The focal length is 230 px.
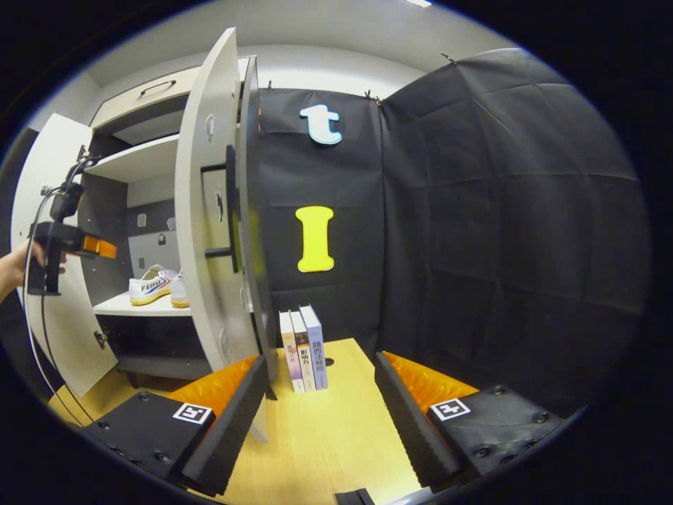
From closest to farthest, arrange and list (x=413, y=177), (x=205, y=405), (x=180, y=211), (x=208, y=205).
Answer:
(x=205, y=405) → (x=180, y=211) → (x=208, y=205) → (x=413, y=177)

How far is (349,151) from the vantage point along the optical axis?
0.949 meters

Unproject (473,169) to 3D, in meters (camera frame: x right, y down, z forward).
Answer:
(0.466, -0.316, 0.597)

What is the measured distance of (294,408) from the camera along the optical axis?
43.2cm

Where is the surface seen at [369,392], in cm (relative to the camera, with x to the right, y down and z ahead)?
(9.9, 43.1, 49.4)

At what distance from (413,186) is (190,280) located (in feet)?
2.981

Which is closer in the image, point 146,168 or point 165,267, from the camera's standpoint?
point 146,168

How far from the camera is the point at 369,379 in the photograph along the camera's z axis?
1.816 feet

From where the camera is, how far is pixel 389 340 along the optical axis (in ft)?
3.367

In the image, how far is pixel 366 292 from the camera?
103.7 centimetres

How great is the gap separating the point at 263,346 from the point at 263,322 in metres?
0.068

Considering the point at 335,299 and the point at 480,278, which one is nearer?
the point at 480,278

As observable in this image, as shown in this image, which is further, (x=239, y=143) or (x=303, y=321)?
(x=303, y=321)

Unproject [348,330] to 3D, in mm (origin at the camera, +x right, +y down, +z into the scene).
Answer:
(64, 420, 1013)

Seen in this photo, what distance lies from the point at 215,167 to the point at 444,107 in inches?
35.44

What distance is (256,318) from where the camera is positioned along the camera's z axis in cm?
41.4

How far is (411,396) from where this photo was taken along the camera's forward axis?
0.264 feet

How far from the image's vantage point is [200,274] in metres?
0.169

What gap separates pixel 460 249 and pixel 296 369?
2.195 feet

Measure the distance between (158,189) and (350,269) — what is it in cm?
85.8

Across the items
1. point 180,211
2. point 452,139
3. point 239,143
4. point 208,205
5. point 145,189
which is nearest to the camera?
point 180,211

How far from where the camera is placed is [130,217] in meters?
0.523

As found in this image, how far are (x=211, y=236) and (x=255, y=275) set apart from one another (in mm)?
214
